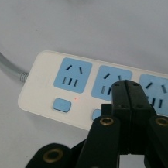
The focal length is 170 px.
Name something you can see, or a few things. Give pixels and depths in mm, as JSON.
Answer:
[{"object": "white power strip", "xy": [106, 91], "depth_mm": 160}]

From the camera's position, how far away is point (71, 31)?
0.230m

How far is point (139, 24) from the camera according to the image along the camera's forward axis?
20.3 cm

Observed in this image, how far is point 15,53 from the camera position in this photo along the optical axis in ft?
0.805

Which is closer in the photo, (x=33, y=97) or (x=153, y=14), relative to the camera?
(x=33, y=97)

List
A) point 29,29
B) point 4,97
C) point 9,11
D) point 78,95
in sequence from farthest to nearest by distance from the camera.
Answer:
point 9,11 → point 29,29 → point 4,97 → point 78,95

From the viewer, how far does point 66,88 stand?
0.173 metres

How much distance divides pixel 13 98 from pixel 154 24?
198 millimetres

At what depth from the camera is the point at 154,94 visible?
146 millimetres

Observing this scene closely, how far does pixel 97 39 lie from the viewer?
215 millimetres

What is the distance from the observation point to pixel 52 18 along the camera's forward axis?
247 millimetres

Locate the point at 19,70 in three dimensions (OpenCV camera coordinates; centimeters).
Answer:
(-8.2, -1.7, 23.2)

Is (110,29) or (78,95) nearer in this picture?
(78,95)

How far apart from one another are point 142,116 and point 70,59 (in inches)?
5.00

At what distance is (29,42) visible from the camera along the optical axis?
24.4cm

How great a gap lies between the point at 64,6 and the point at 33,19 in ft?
0.165

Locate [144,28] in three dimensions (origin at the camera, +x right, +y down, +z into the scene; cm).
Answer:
(7.5, -6.9, 20.0)

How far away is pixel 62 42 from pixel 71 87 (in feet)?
0.275
